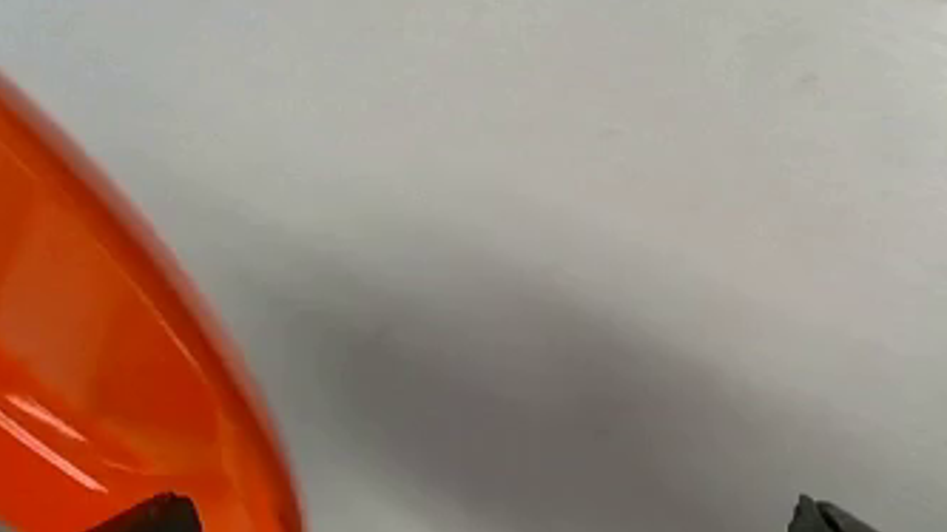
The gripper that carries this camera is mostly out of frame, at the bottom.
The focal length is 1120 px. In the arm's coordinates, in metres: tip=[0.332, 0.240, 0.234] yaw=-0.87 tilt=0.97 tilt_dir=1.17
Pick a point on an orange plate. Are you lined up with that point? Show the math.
Orange plate: at (32, 348)
Where the gripper would land if it went straight down: (915, 422)
Offset right in the image ≈ -0.124 m
Offset up in the image ≈ 0.021 m
Image right, in the arm's axes = (cos(yaw), sin(yaw)) = (cos(-0.87), sin(-0.87)) = (0.645, -0.764)
Image up, in the arm's axes = (-sin(yaw), cos(yaw)) = (0.764, 0.645)
Move = offset right × image right + offset up × image up = -0.124 × (0.645, -0.764) + 0.021 × (0.764, 0.645) = (-0.064, 0.108) m
Goal = tip + move = (0.332, 0.240) + (-0.064, 0.108) = (0.268, 0.348) m
Distance to move = √((-0.064)² + 0.108²) = 0.126 m
Lined up (within 0.02 m)? 0.126 ≥ 0.02, so no
